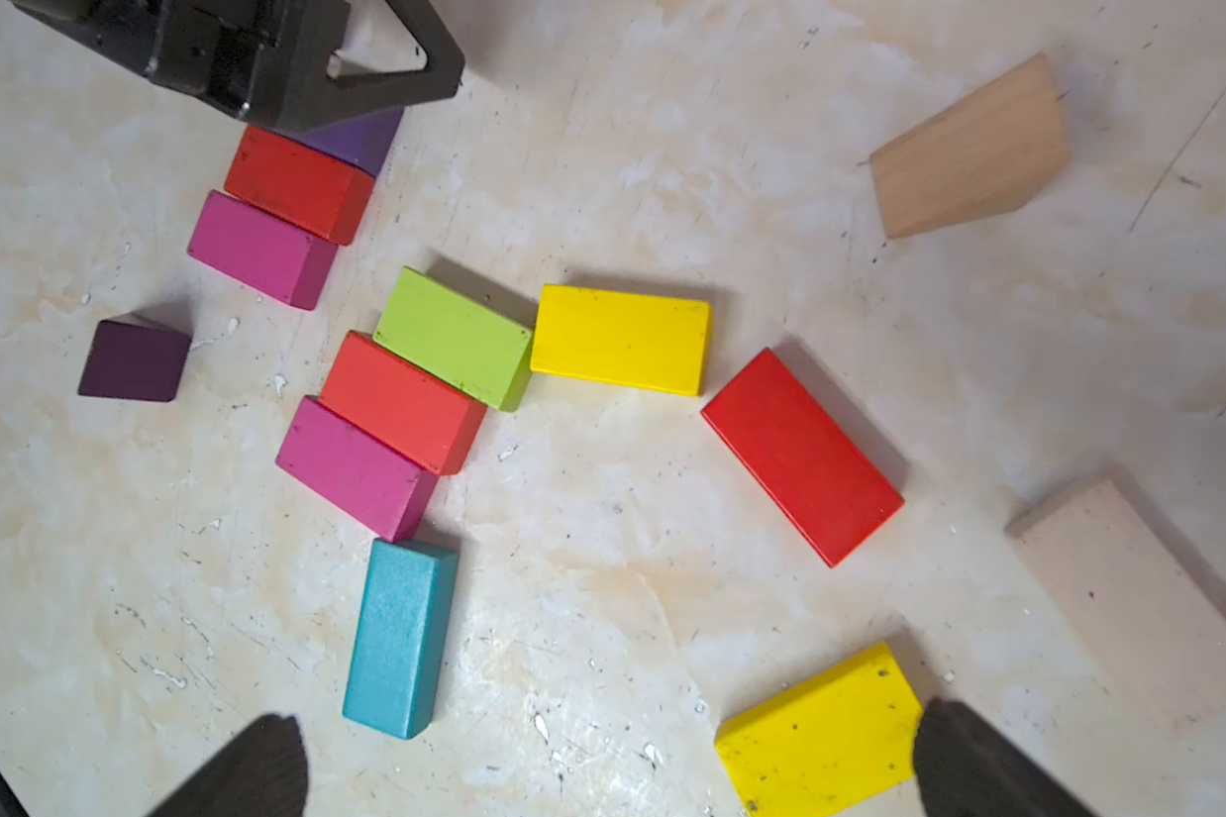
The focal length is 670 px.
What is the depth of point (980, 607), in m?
0.206
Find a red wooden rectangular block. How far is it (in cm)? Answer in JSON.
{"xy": [284, 175], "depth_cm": 27.7}
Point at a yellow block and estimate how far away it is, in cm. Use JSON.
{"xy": [819, 749], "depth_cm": 20.0}
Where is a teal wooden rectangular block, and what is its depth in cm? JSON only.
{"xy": [409, 571], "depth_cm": 24.3}
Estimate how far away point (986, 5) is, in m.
0.224
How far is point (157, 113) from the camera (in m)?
0.320
